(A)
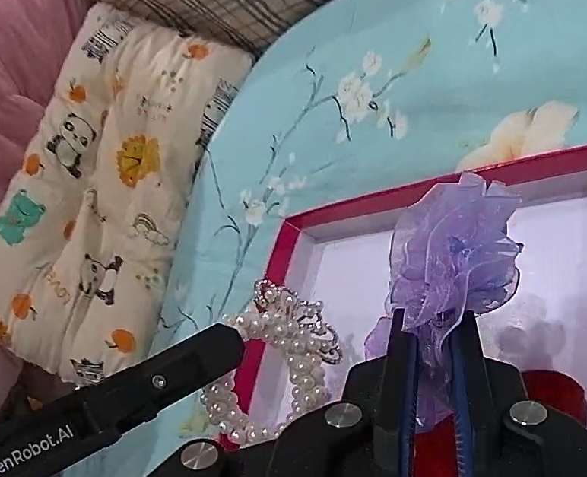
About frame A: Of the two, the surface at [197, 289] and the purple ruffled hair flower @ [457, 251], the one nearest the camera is the purple ruffled hair flower @ [457, 251].
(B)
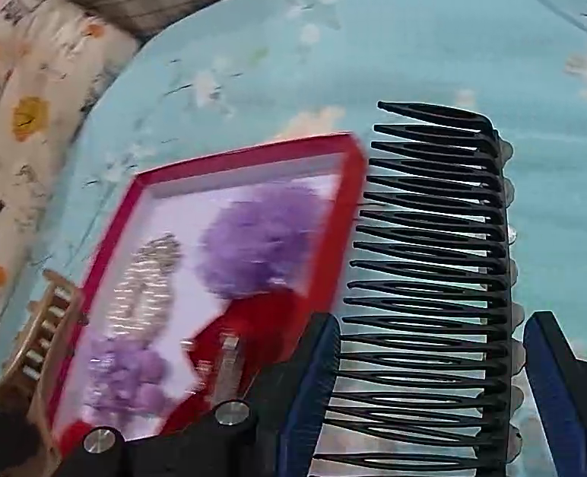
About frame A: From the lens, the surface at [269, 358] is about 287 mm away.
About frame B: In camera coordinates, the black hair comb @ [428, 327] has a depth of 116 mm.
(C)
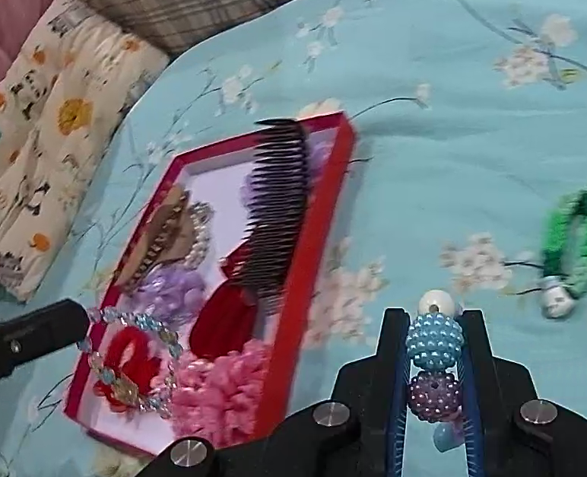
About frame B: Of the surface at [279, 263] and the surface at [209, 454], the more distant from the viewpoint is the surface at [279, 263].
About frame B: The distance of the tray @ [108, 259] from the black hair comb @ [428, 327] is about 303 mm.
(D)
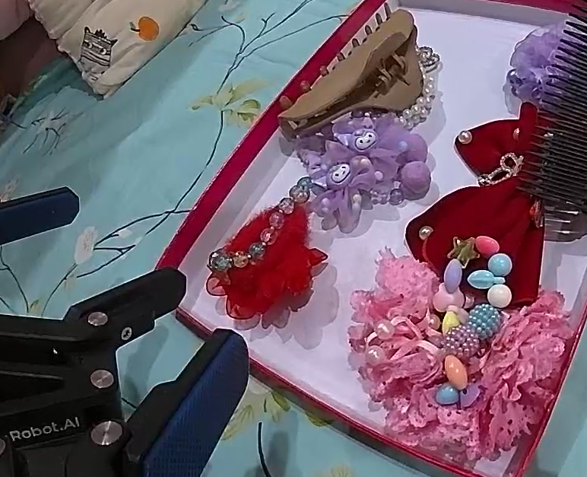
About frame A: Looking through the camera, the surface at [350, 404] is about 86 mm away.
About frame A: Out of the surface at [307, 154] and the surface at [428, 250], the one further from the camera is the surface at [307, 154].
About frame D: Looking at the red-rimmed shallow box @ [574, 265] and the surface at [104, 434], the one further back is the red-rimmed shallow box @ [574, 265].
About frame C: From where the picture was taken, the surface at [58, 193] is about 625 mm away.
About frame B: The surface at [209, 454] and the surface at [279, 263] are 171 mm apart.
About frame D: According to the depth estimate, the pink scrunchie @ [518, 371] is 150 mm from the camera.
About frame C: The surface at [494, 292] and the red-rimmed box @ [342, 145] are 174 mm apart.
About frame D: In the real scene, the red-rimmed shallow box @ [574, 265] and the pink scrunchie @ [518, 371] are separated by 75 mm, point to point.
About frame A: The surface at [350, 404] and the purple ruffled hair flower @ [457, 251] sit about 46 mm from each other.
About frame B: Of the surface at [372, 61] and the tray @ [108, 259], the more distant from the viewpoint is the tray @ [108, 259].
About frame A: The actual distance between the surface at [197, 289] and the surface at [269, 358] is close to 155 mm.
